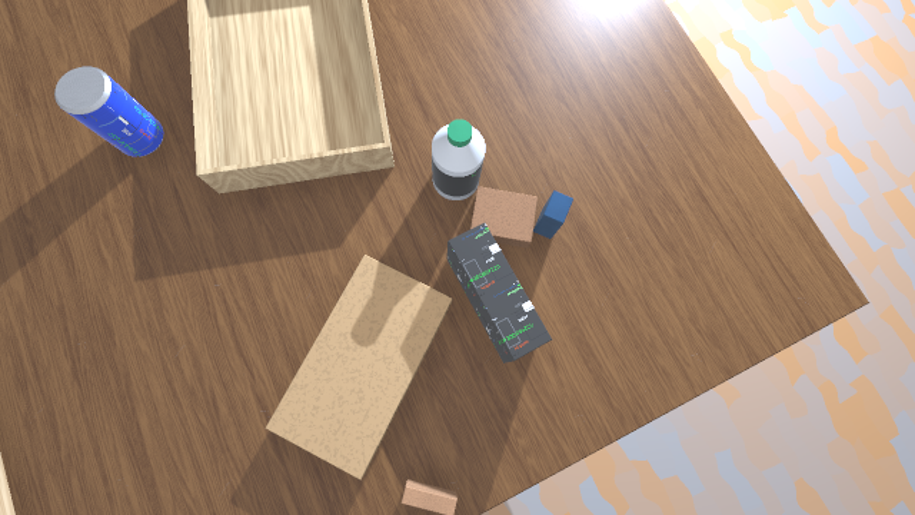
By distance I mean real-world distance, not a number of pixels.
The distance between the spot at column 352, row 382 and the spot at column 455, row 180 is 28.6 cm.
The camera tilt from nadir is 14 deg.
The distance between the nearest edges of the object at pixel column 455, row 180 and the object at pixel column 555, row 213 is 9.9 cm.
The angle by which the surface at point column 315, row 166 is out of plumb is 0 deg.
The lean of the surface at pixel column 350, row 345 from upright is 90 deg.
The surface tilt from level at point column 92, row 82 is 0 deg.
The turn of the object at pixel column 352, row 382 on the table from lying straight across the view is 63 deg.
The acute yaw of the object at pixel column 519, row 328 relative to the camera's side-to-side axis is 62 deg.
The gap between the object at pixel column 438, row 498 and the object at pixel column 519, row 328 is 16.9 cm.
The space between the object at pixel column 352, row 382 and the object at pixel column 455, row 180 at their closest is 13.3 cm.
